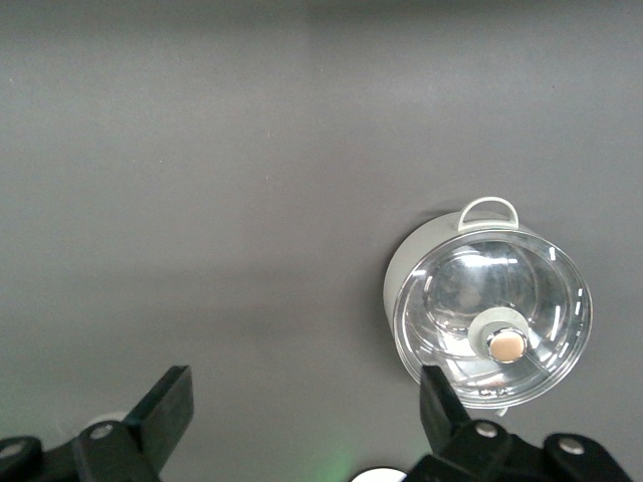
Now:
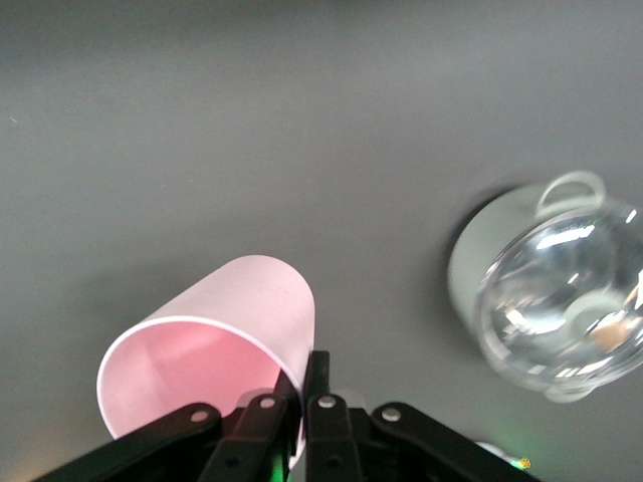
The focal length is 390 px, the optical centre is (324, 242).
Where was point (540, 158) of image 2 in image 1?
[479, 189]
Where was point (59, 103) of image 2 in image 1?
[55, 72]
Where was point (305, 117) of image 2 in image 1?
[271, 119]
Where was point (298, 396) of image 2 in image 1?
on the gripper
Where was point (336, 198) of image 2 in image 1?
[288, 197]
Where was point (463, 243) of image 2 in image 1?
[398, 255]
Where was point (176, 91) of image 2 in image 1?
[160, 78]
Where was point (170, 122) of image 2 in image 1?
[150, 103]
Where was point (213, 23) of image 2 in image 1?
[203, 25]
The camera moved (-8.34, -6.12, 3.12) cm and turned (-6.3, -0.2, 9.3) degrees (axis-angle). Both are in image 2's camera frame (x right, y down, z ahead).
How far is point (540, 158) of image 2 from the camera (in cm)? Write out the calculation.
In image 1: (479, 189)
Lens distortion: small
Corrected for the turn = (479, 189) rotated by (6.3, 0.2, -9.3) degrees = (470, 119)
Disparity in x = 470 - 540 = -70 px
Pixels from centre = 470 - 324 = 146 px
Depth = (focal length * move right - pixels from centre * move ahead) / disparity = (390 * (-8.34) - 146 * 3.12) / (-70) = (-3252.6 - 455.52) / (-70) = -3708.12 / (-70) = 53.0 cm
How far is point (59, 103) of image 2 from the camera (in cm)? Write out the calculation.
In image 1: (55, 72)
Lens distortion: small
Corrected for the turn = (55, 72) rotated by (6.3, 0.2, -9.3) degrees = (15, 68)
Disparity in x = 15 - 59 = -44 px
Pixels from centre = 15 - 324 = -309 px
Depth = (focal length * move right - pixels from centre * move ahead) / disparity = (390 * (-8.34) - (-309) * 3.12) / (-44) = (-3252.6 - (-964.08)) / (-44) = -2288.52 / (-44) = 52.0 cm
